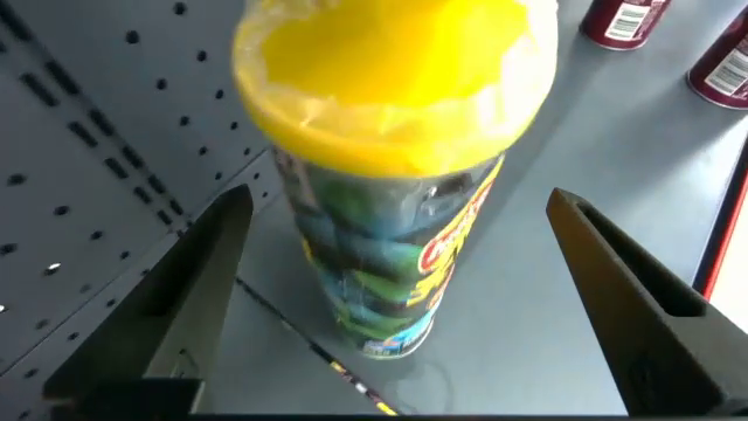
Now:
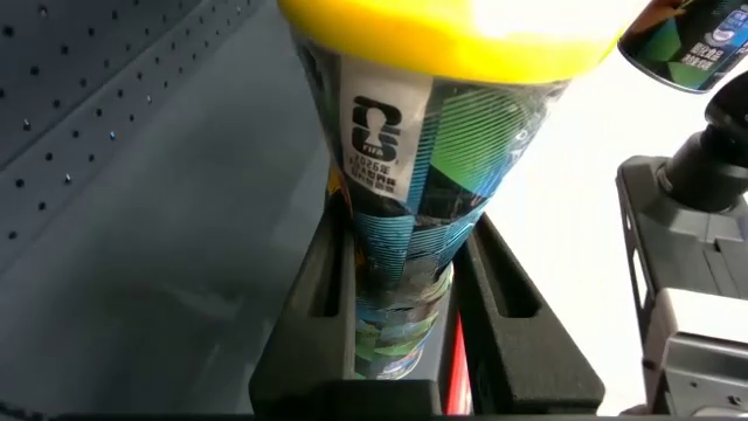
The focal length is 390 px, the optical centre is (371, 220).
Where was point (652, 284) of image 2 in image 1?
out of view
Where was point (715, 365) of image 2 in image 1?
out of view
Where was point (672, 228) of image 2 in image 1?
out of view
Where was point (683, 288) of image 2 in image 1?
out of view
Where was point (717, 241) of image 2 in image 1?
out of view
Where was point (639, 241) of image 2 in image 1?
out of view
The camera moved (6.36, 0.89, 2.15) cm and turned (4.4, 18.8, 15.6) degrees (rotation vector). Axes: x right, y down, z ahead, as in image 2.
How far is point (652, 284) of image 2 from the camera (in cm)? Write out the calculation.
Same point in image 1: out of view, so can't triangulate
Depth by eye: about 43.6 cm
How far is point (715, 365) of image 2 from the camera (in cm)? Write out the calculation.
Same point in image 1: out of view, so can't triangulate
Depth by eye: about 39.0 cm
